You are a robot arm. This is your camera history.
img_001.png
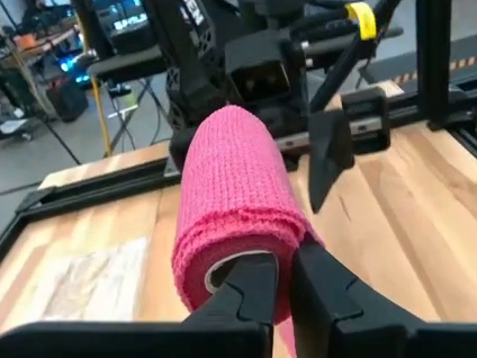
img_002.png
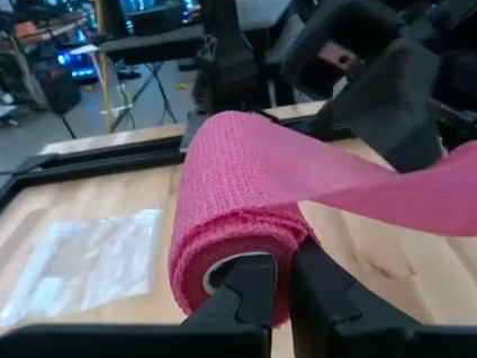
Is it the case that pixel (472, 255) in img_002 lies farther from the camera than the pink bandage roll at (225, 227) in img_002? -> yes
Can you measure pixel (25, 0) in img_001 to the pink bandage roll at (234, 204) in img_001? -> about 513.0 centimetres
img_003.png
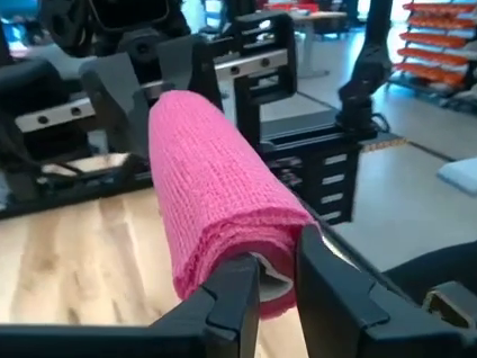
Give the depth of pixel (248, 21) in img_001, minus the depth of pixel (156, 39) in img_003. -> 11.3 centimetres
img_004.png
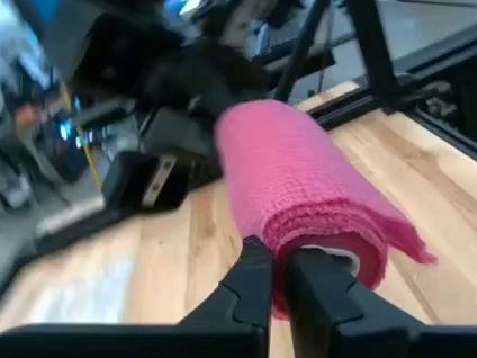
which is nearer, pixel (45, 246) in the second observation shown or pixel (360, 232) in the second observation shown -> pixel (360, 232) in the second observation shown
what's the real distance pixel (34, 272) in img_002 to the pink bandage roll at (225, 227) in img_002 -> about 41.7 centimetres
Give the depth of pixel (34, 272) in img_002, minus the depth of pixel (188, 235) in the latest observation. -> -11.3 centimetres
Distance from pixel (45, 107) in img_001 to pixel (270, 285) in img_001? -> about 430.7 centimetres
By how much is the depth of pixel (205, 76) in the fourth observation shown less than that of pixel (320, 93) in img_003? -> 381.5 centimetres
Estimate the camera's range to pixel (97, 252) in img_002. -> about 43.5 centimetres
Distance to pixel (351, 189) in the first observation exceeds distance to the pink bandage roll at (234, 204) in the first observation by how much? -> about 39.0 centimetres
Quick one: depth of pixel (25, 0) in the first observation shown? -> about 416.7 centimetres
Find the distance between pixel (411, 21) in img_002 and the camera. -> about 22.5 centimetres
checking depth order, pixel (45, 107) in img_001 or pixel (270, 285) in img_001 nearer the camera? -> pixel (270, 285) in img_001
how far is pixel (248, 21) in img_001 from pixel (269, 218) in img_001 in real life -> about 28.4 centimetres
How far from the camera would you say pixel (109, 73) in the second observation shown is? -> about 103.3 centimetres
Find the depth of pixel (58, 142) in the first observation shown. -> about 355.5 centimetres
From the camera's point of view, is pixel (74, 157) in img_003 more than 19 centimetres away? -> yes
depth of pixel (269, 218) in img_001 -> about 9.1 centimetres
